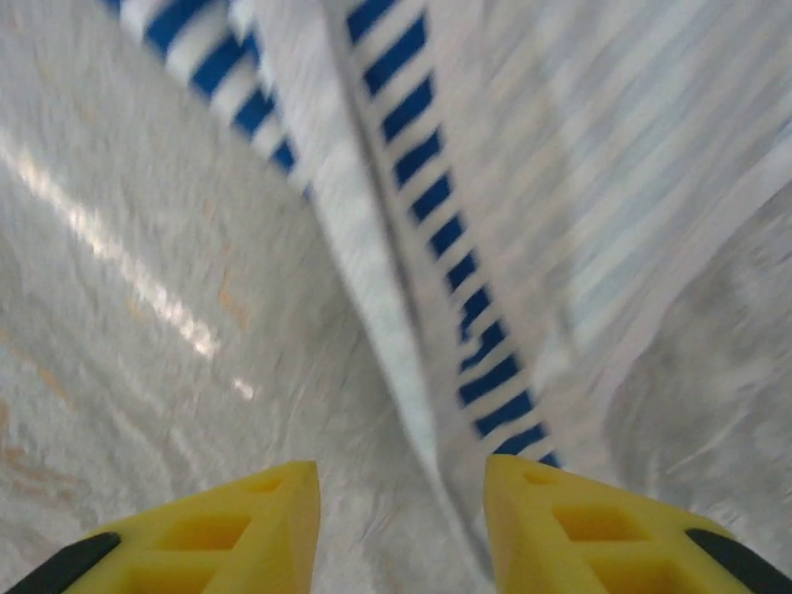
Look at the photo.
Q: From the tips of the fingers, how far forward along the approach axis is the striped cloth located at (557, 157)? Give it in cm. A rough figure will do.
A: 5 centimeters
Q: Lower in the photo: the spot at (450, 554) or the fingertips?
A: the spot at (450, 554)
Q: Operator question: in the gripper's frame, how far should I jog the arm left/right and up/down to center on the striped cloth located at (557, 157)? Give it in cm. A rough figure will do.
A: right: 4 centimeters, then up: 5 centimeters
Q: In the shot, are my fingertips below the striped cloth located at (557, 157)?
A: yes
